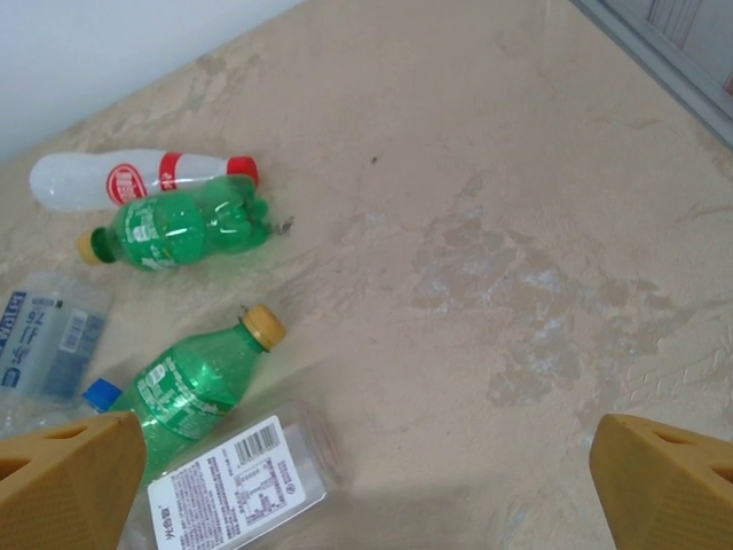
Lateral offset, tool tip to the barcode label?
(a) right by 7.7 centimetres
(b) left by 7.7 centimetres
b
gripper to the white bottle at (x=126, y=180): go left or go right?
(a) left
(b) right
a
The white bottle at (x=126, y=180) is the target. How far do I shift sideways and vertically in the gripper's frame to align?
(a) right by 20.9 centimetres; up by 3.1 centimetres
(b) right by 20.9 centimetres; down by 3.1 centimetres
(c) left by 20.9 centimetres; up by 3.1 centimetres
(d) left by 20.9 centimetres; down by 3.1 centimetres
d
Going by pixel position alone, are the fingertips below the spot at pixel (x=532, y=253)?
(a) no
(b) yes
b
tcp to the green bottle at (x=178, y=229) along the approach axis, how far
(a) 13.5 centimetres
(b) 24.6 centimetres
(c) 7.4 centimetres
b
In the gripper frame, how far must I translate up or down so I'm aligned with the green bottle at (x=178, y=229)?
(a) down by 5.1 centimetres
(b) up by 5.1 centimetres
a
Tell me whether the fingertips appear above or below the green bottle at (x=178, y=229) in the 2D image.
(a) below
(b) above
a
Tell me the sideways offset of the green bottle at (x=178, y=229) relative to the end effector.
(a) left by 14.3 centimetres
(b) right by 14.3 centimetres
a
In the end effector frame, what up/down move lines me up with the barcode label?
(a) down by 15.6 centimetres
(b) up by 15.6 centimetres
a
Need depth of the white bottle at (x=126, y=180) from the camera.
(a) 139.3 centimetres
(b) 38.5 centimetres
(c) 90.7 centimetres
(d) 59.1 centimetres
b
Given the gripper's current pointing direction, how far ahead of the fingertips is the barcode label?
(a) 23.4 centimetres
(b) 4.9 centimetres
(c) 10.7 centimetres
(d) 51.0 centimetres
c
